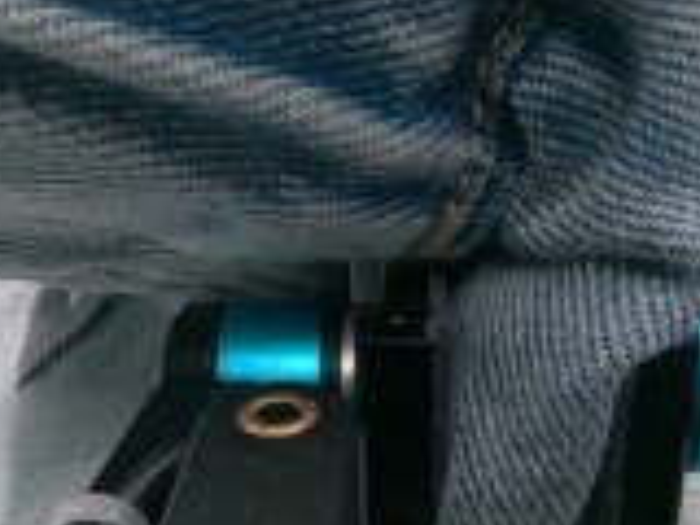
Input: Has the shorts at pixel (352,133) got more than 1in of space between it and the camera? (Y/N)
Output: Y.
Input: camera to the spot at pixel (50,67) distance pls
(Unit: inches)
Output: 3.1in.
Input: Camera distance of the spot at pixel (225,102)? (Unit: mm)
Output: 79mm.
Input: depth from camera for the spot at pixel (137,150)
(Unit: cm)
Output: 8.3cm.
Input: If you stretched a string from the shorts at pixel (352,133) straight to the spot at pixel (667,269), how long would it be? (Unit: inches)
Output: 1.2in.
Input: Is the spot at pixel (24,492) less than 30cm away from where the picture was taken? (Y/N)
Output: Y.
